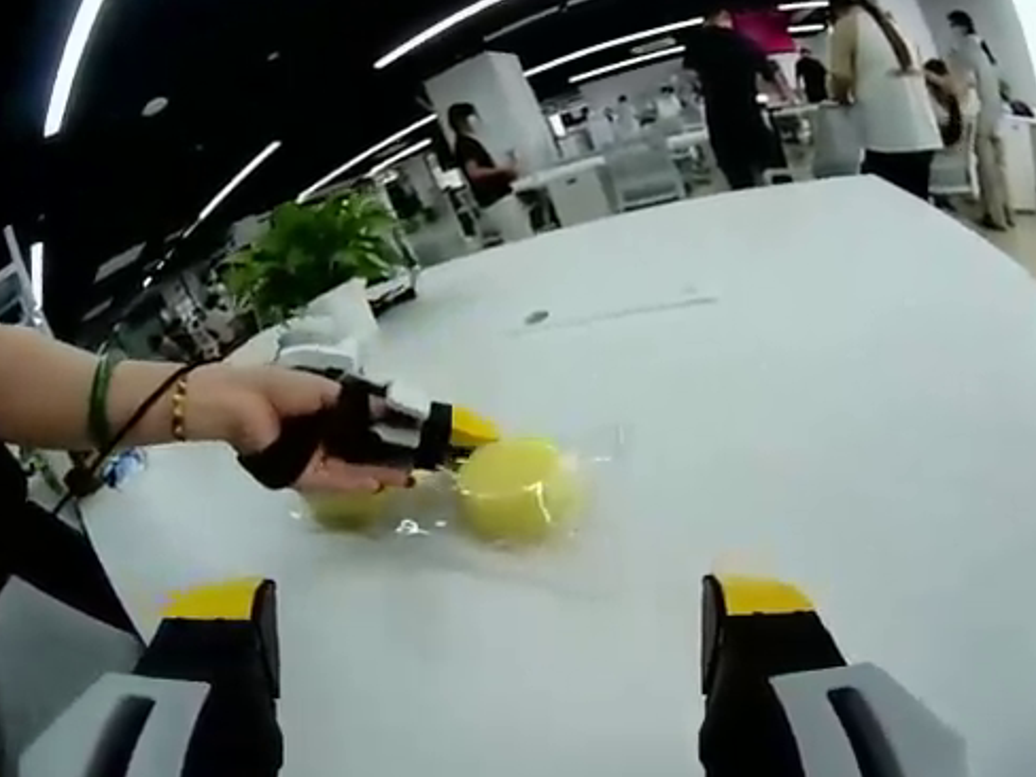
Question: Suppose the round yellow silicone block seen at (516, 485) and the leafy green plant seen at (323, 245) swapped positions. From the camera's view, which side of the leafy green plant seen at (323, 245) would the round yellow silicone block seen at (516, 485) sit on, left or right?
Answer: left

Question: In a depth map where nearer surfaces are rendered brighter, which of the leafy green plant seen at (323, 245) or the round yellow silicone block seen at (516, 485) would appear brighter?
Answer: the round yellow silicone block

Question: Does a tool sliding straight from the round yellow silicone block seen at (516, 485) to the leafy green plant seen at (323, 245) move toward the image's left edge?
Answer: yes

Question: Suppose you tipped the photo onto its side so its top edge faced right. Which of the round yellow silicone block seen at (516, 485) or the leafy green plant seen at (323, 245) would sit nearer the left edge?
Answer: the round yellow silicone block

